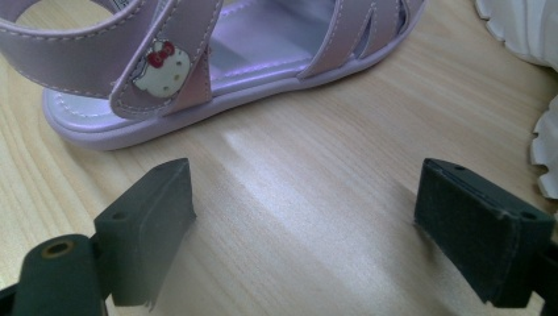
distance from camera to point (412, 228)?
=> 9.9 centimetres.
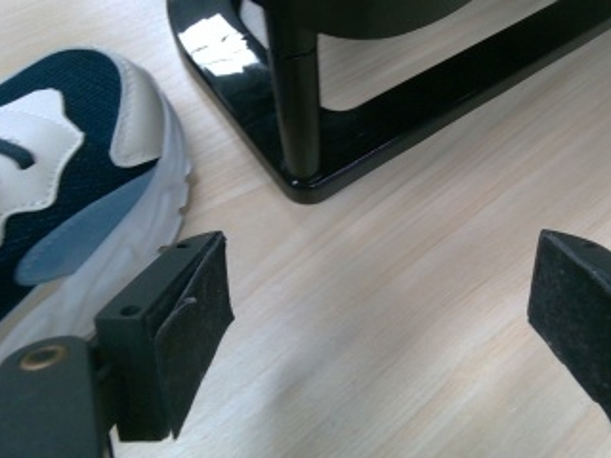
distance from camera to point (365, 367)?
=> 15.6 centimetres.
